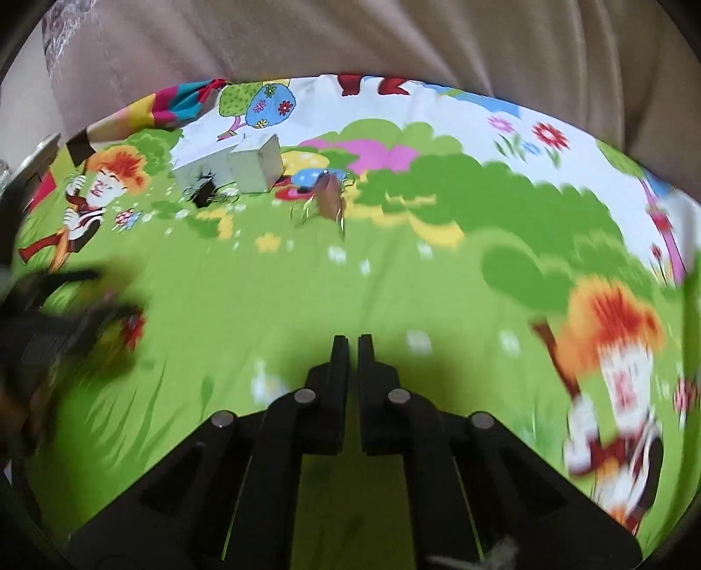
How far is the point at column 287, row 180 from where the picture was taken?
About 23.9 cm
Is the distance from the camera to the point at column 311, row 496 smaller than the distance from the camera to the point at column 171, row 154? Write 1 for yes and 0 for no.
1
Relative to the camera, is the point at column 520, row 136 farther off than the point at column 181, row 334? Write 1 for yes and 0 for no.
1
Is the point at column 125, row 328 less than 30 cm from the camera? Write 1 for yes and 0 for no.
1
